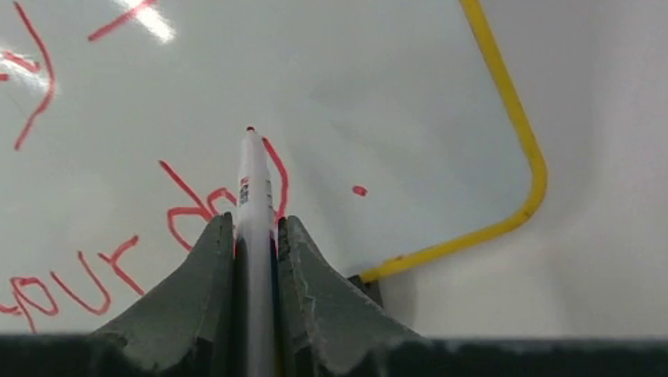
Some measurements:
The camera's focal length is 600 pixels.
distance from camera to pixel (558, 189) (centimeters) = 28.4
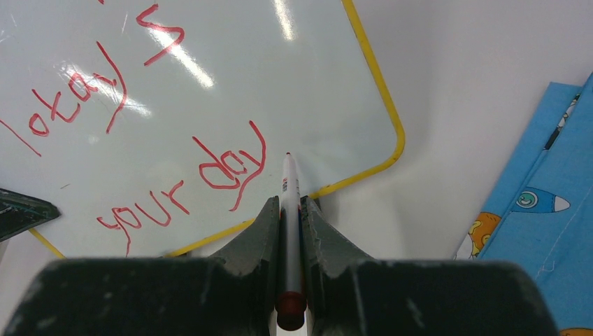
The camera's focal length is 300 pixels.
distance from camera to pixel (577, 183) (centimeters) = 18.6
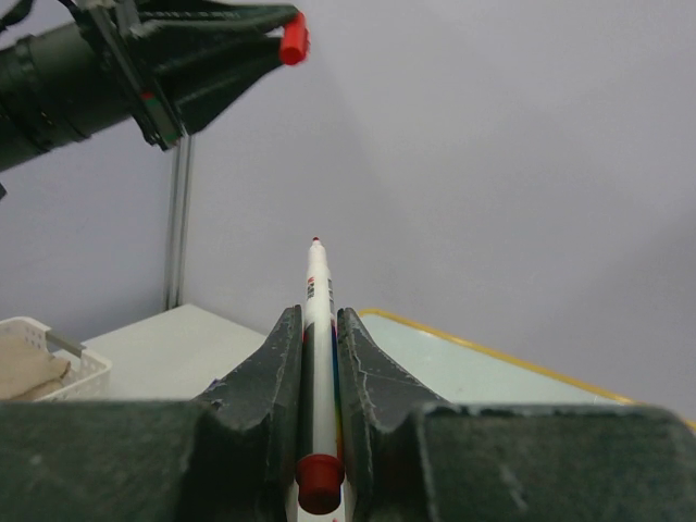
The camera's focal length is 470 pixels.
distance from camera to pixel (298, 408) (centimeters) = 10.4
